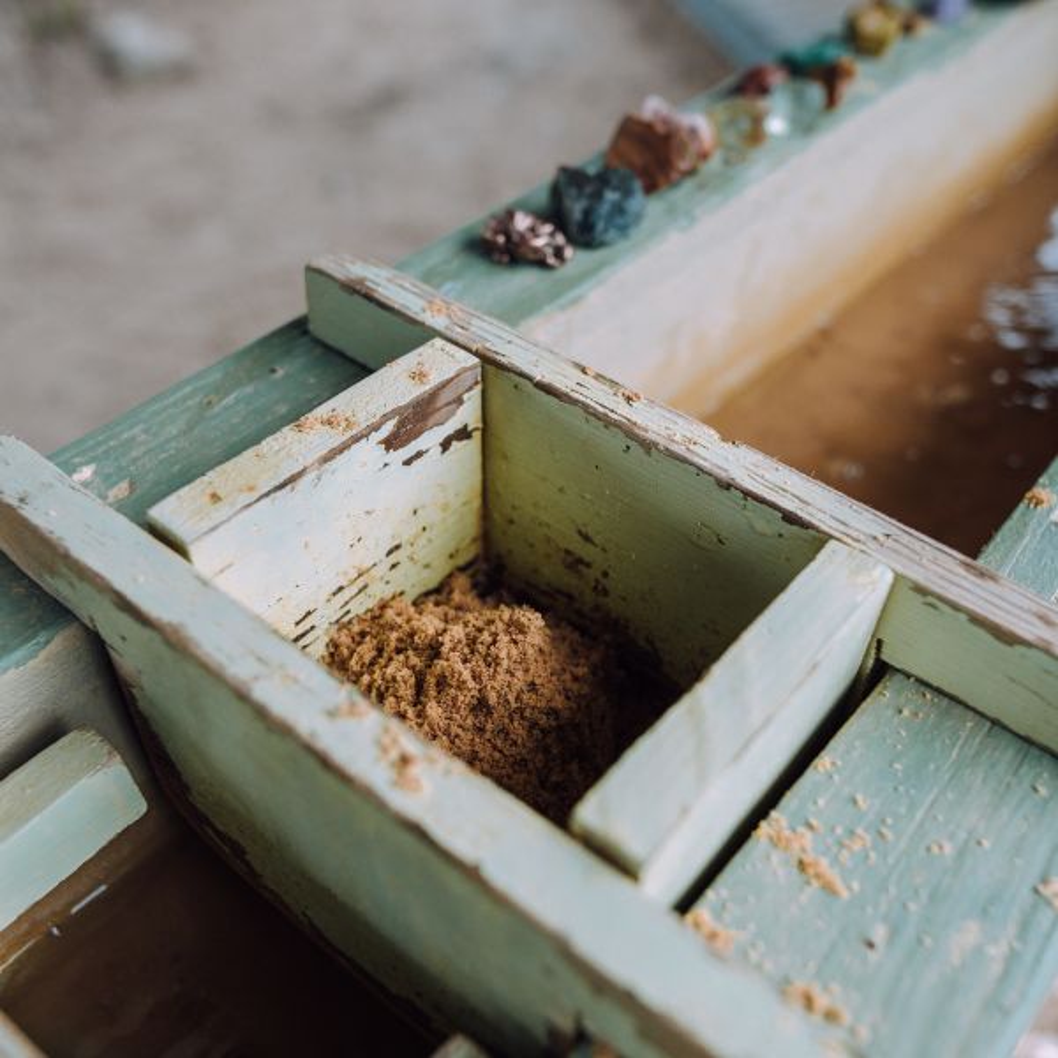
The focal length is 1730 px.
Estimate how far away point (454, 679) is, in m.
0.948
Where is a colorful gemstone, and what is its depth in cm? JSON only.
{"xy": [598, 205], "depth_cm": 123.9}
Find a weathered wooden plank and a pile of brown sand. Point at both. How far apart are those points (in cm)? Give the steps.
Weathered wooden plank: at (736, 727), depth ~ 81.6 cm
Pile of brown sand: at (498, 686), depth ~ 95.0 cm
Difference in the image plane ~ 11.5 cm
Depth difference = 95.0 - 81.6 = 13.4 cm
Straight-line distance = sqrt(difference in the image plane**2 + depth difference**2) = sqrt(11.5**2 + 13.4**2) = 17.7 cm
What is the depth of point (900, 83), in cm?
147.3
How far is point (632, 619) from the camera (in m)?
1.053
